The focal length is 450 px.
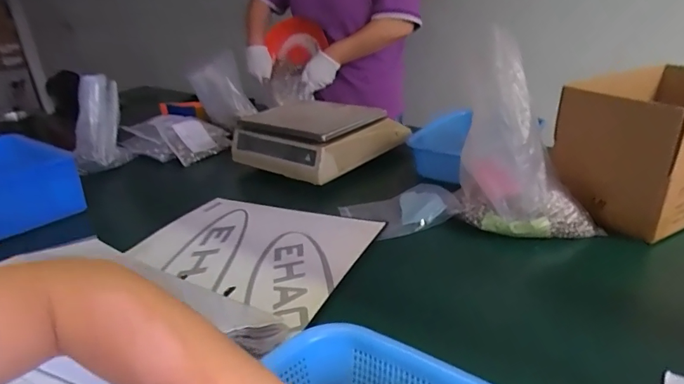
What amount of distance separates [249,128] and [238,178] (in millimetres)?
117

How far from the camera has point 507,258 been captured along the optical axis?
0.646m

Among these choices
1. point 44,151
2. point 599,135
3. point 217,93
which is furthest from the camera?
point 217,93

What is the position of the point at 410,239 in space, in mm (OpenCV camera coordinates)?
(103, 71, 664)

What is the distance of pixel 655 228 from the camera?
1.921 feet

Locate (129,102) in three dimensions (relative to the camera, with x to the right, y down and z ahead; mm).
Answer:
(-613, -257, 1287)

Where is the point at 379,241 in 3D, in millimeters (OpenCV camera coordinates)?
(56, 72, 657)

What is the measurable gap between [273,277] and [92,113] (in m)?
0.554

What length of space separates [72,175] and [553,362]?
79.1cm

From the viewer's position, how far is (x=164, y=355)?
0.252m

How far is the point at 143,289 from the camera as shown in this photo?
27.9 cm

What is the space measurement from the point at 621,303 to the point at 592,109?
0.262 metres

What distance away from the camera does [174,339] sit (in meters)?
0.258

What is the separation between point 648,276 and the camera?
58.7cm

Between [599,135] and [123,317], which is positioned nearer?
[123,317]

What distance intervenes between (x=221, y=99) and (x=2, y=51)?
72.16 inches

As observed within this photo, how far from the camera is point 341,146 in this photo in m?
0.813

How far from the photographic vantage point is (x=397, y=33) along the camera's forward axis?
3.555ft

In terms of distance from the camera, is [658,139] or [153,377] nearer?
[153,377]

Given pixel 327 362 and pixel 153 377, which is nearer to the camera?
pixel 153 377

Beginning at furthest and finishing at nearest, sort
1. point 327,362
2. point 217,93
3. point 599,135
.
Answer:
point 217,93 → point 599,135 → point 327,362

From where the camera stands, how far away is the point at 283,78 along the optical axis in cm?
112.7

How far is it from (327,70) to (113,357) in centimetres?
91.1
